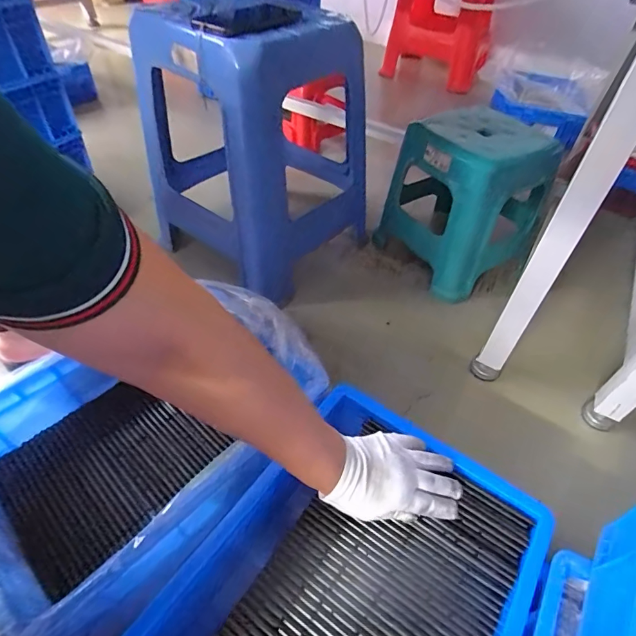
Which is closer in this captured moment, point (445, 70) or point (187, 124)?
point (187, 124)

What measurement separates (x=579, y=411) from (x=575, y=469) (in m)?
0.096

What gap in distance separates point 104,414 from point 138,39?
22.63 inches

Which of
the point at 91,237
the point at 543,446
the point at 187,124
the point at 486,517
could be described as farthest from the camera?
the point at 187,124

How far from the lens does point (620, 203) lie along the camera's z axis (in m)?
0.864

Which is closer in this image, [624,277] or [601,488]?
[601,488]

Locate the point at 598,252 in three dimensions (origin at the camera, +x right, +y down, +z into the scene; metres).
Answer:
(0.640, -0.150, 0.893)

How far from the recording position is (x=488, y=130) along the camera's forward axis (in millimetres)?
747

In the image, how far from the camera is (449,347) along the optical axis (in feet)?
2.462

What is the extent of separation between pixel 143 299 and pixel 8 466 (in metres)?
0.499

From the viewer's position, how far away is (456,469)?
0.491m

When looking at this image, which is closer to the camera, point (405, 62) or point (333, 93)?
point (333, 93)

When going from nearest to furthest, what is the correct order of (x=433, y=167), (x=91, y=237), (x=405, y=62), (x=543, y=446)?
(x=91, y=237)
(x=543, y=446)
(x=433, y=167)
(x=405, y=62)

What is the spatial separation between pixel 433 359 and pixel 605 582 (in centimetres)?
42.9

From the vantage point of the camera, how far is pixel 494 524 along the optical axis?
0.454 m

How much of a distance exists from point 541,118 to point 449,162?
78.1 cm

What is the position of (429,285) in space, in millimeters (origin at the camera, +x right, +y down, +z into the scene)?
(239, -69, 856)

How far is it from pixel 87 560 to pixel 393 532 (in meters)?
0.365

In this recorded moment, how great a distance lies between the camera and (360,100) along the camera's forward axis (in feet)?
2.461

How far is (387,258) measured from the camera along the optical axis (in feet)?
3.141

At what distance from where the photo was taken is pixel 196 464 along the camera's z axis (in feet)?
1.925

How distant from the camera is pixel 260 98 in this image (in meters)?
0.592

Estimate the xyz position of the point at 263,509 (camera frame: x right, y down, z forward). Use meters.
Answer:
(-0.064, 0.232, 0.498)
